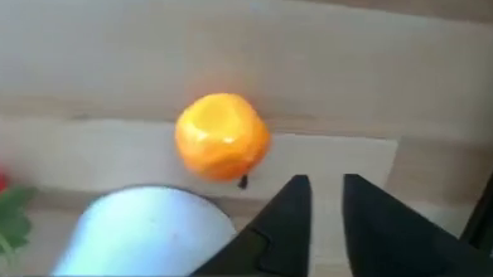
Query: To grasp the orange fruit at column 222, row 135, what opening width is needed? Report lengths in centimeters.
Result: Just about 3.2 cm.
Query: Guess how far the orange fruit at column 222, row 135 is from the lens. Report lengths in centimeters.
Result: I'd say 13.3 cm.
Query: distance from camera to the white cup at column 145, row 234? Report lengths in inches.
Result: Roughly 5.9 in.
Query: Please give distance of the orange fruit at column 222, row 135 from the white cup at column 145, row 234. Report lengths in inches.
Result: Around 2.0 in, point to point.
